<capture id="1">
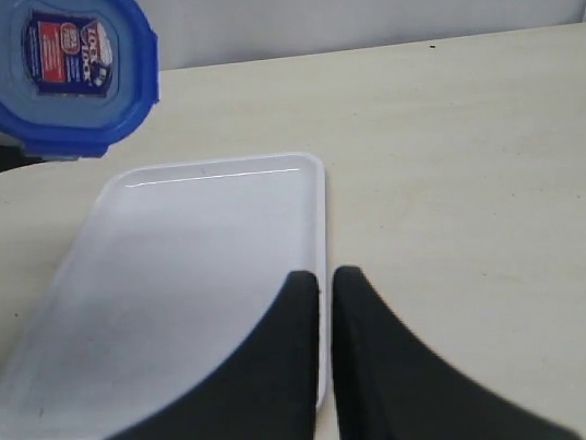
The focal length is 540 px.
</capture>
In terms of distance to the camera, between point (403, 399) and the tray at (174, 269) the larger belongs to the tray at (174, 269).
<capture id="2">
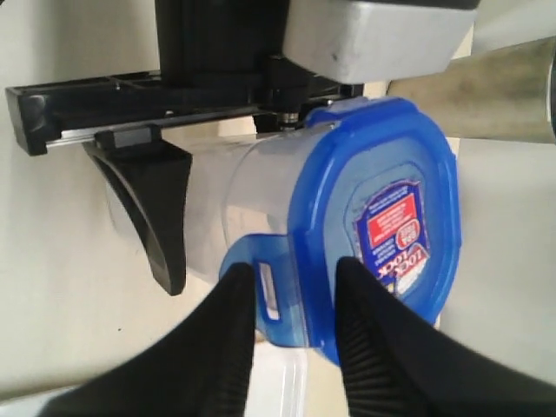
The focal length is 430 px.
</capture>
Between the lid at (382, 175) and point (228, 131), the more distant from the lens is point (228, 131).
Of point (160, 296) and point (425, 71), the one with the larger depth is point (160, 296).
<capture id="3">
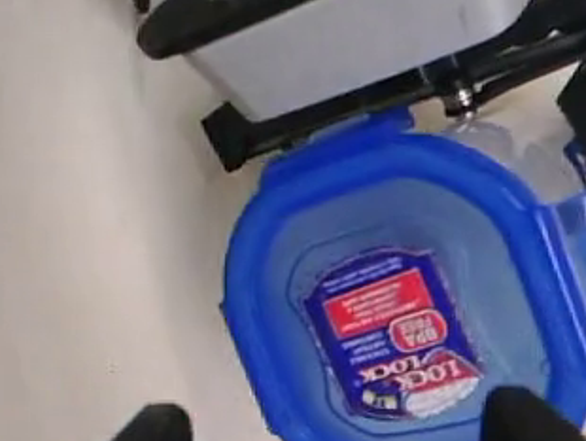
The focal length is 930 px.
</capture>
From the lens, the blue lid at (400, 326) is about 18.8 centimetres away.
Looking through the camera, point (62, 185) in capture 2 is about 22.6 centimetres away.
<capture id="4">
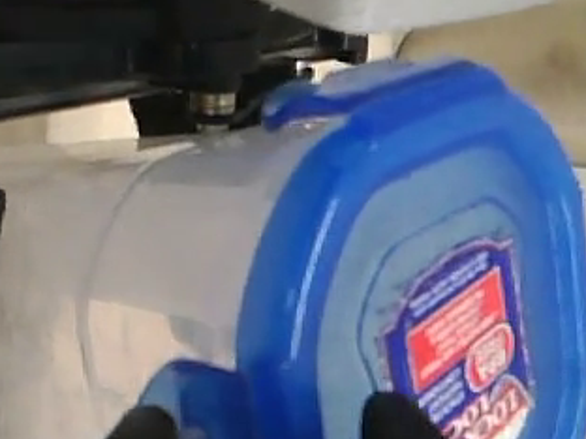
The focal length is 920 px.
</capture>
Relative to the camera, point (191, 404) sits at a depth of 11.6 centimetres.
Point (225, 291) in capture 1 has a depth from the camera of 37.4 centimetres.
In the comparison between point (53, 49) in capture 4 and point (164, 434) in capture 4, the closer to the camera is point (164, 434) in capture 4.
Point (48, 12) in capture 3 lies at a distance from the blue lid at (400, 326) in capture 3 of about 21.6 centimetres.
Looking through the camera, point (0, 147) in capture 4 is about 25.3 centimetres away.
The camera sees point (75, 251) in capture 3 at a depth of 34.4 centimetres.
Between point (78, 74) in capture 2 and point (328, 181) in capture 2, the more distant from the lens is point (78, 74) in capture 2.
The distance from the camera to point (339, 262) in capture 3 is 19.0 centimetres.
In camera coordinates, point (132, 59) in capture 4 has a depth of 13.9 centimetres.
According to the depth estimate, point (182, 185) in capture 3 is 35.1 centimetres from the camera.
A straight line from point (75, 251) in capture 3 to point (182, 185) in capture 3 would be 4.7 centimetres long.
